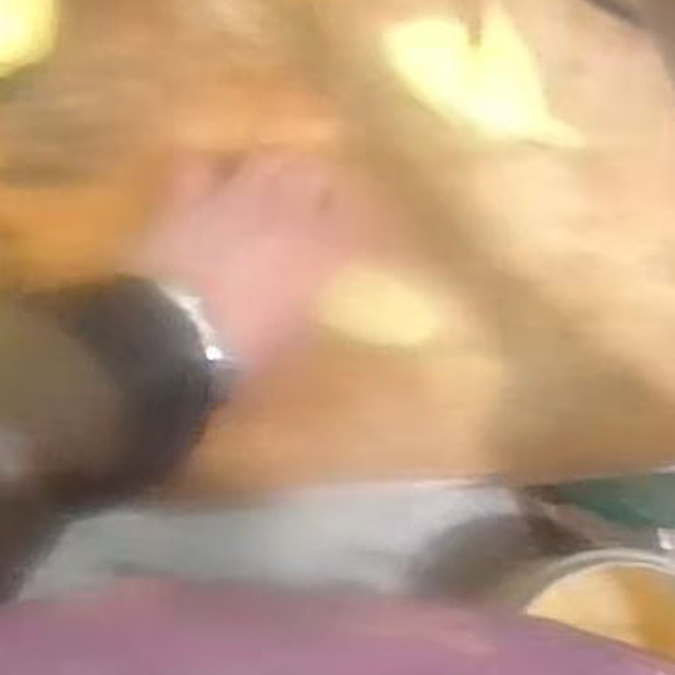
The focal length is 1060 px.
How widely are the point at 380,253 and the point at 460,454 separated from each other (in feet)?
0.331

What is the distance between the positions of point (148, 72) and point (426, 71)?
13.4 centimetres

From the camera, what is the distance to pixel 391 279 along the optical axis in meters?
0.504

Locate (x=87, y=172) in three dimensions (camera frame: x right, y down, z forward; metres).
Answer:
(-0.126, -0.084, 0.529)

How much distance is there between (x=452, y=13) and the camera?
0.516m

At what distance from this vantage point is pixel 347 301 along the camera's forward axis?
1.641 feet

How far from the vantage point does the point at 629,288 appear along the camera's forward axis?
505 millimetres

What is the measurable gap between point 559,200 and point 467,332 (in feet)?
0.250

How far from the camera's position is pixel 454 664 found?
0.672ft

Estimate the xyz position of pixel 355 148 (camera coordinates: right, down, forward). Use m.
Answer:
(0.008, -0.089, 0.507)

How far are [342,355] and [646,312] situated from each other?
14.0 cm

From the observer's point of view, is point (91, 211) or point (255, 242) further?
point (91, 211)

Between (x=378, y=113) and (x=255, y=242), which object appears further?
(x=378, y=113)

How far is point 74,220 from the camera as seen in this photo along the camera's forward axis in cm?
53.2

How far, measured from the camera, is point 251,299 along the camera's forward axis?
43.3 centimetres

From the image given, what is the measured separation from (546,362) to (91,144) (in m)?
0.246

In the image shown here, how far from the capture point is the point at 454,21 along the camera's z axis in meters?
0.515

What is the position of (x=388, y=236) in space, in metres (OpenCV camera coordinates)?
(0.023, -0.047, 0.506)

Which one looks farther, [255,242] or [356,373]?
[356,373]

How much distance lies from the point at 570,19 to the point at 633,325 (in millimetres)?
147

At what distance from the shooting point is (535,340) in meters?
0.501
